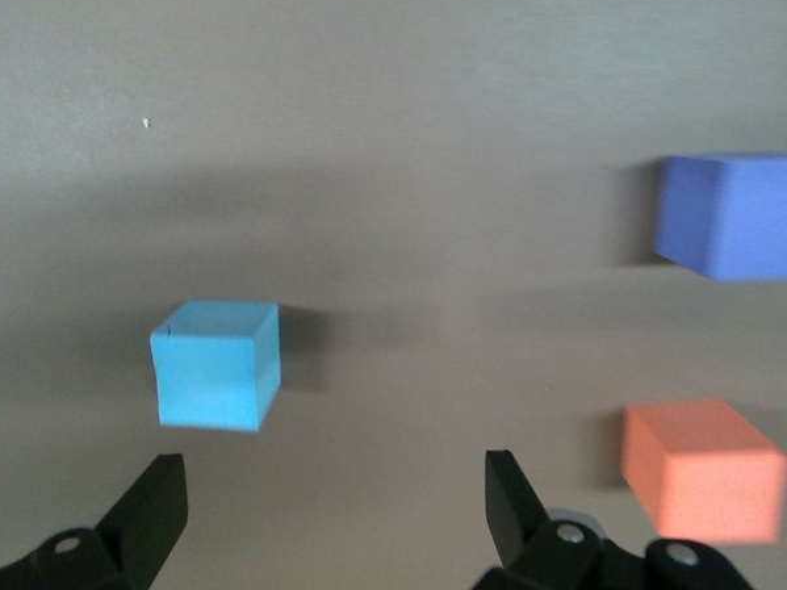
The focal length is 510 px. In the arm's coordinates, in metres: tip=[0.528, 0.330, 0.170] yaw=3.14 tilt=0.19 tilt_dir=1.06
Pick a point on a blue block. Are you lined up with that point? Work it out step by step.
Blue block: at (216, 347)
Spot straight below the gripper: (375, 292)
Error right in the picture ≈ -0.084 m
Error up in the picture ≈ -0.012 m
Picture right, in the arm's axes = (cos(yaw), sin(yaw)) = (cos(3.14), sin(3.14)) = (-1.000, 0.002)
Picture up, in the arm's axes = (-sin(yaw), cos(yaw)) = (-0.002, -1.000)
Move = error right × picture right + error up × picture up = -0.084 × (-1.000, 0.002) + (-0.012) × (-0.002, -1.000) = (0.084, 0.012) m
Target = tip + move = (0.528, 0.330) + (0.084, 0.012) = (0.612, 0.342) m
Length of the move = √(0.084² + 0.012²) = 0.085 m
Lined up (within 0.02 m)? 0.085 ≥ 0.02, so no
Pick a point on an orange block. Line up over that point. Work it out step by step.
Orange block: at (700, 468)
Spot straight below the gripper: (375, 292)
Error right in the picture ≈ 0.192 m
Error up in the picture ≈ -0.088 m
Picture right, in the arm's axes = (cos(yaw), sin(yaw)) = (cos(3.14), sin(3.14)) = (-1.000, 0.002)
Picture up, in the arm's axes = (-sin(yaw), cos(yaw)) = (-0.002, -1.000)
Move = error right × picture right + error up × picture up = 0.192 × (-1.000, 0.002) + (-0.088) × (-0.002, -1.000) = (-0.192, 0.088) m
Target = tip + move = (0.528, 0.330) + (-0.192, 0.088) = (0.336, 0.418) m
Length of the move = √((-0.192)² + 0.088²) = 0.211 m
Lined up already (within 0.02 m)? 0.211 ≥ 0.02, so no
